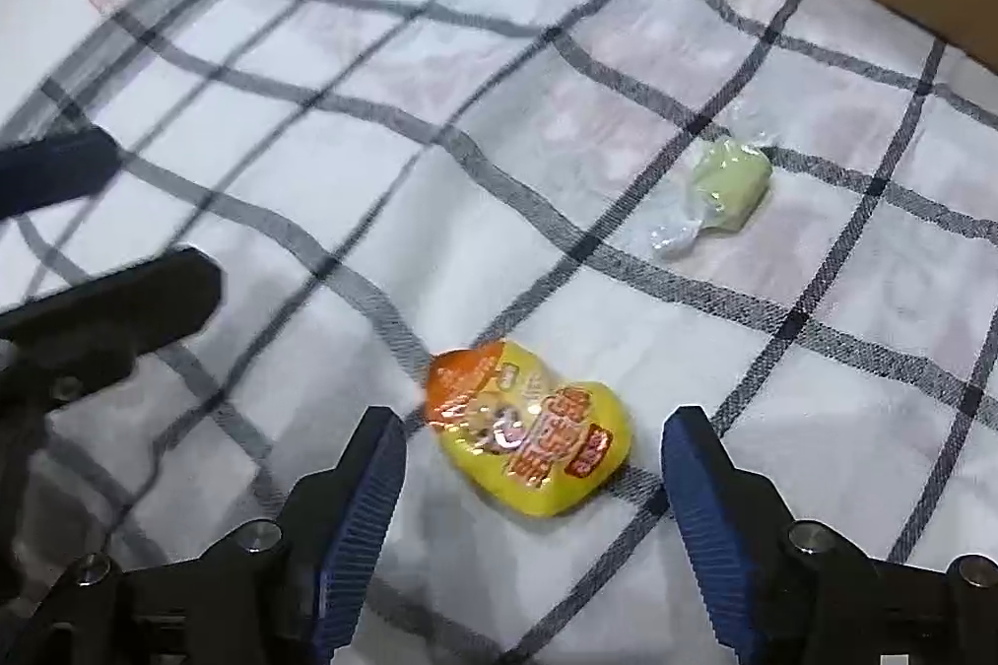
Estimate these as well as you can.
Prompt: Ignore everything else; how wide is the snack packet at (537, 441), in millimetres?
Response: about 31 millimeters

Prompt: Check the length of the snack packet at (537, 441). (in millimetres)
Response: about 46 millimeters

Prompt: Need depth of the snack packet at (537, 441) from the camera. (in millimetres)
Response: about 124 millimeters

